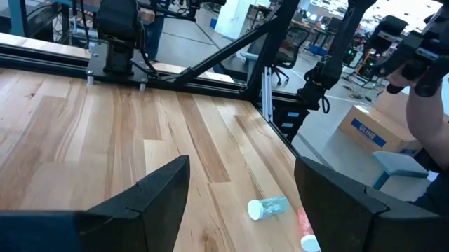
(1) To grab the white cap at pixel (255, 205), do I steer left or right? Tell me briefly.
Solution: Right.
(2) How far forward of the tool tip is the white cap at pixel (255, 205), along the tool axis? Tell me briefly.
Solution: Looks like 17.0 centimetres.
